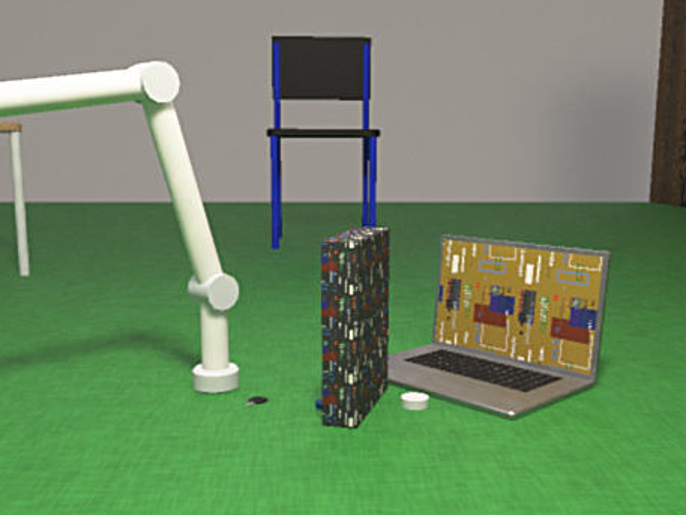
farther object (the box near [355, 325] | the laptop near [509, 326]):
The laptop.
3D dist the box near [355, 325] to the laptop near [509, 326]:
0.4 m.
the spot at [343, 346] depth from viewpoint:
1.1 m.
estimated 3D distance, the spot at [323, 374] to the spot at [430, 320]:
0.7 m.
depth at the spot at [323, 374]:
1.1 m.
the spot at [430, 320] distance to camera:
1.8 m.
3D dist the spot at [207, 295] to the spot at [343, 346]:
0.3 m.
